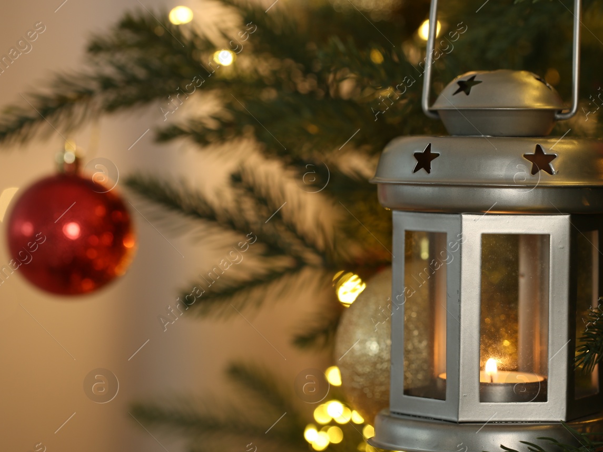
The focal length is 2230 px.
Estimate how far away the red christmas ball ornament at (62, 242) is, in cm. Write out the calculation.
Endpoints: (6, 235), (134, 236)
True size ≈ 5.4 cm
Size in pixels = √((134 − 6)² + (236 − 235)²) = 128 px
Distance from the camera = focal length × true size / size in pixels = 2230 × 5.4 / 128 = 94.1 cm
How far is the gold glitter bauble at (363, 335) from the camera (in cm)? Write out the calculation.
Endpoints: (371, 277), (370, 421)
True size ≈ 5.3 cm
Size in pixels = √((371 − 370)² + (421 − 277)²) = 144 px
Distance from the camera = focal length × true size / size in pixels = 2230 × 5.3 / 144 = 82.1 cm
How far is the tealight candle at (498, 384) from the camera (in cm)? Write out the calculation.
Endpoints: (436, 384), (546, 388)
True size ≈ 3.8 cm
Size in pixels = √((546 − 436)² + (388 − 384)²) = 110 px
Distance from the camera = focal length × true size / size in pixels = 2230 × 3.8 / 110 = 77.0 cm
